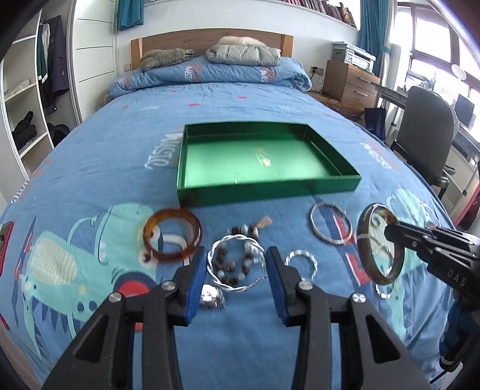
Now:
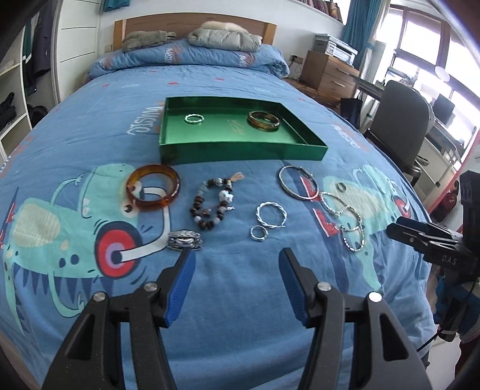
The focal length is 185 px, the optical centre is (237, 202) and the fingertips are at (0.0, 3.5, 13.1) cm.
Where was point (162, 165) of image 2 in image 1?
[181, 209]
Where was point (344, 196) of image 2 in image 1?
[378, 233]
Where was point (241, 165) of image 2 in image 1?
[269, 207]
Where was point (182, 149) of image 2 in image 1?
[204, 190]
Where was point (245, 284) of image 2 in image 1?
[268, 344]
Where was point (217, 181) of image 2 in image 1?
[242, 229]
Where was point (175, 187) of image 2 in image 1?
[197, 235]
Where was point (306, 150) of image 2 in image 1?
[339, 183]
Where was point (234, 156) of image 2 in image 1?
[261, 195]
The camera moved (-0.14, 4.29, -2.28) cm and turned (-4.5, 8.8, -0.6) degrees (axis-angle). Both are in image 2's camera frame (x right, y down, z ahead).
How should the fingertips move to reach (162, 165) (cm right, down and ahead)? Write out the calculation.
In image 1: (181, 209)
Lens distortion: too large to triangulate
Estimated depth: about 24.4 cm
Right of the camera: about -10.8 cm
Down from the camera: about -5.2 cm
From the fingertips = (right, down, depth) - fingertips = (-10.8, -5.2, 24.4) - (0.0, 3.5, 13.1) = (-10.8, -8.7, 11.3) cm
Between the fingers? no
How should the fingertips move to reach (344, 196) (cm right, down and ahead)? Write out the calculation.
In image 1: (378, 233)
Lens distortion: too large to triangulate
Estimated depth: about 28.8 cm
Right of the camera: about 18.9 cm
Down from the camera: about -0.9 cm
From the fingertips = (right, down, depth) - fingertips = (18.9, -0.9, 28.8) - (0.0, 3.5, 13.1) = (18.9, -4.4, 15.7) cm
Between the fingers? no
